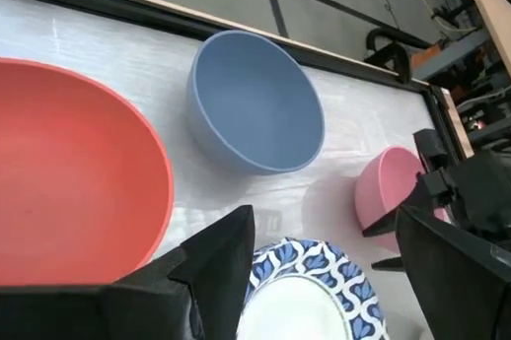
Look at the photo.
am i left of the blue bowl located at (256,114)
Return a boolean.

false

Tell me the sideways offset of the pink bowl located at (395,164) relative to the end effector. (in inches)

right by 5.4 in

how far left or right do the fingers have to go to be in line with the red bowl located at (74,176)
(in inches)

left by 7.3 in

Estimate how much forward motion is left before the fingertips draw even with the pink bowl located at (395,164). (in inches)

13.9 in

After a 19 in push forward along its pointing axis, is the end effector still shy of the blue bowl located at (256,114)? Return a boolean.

false

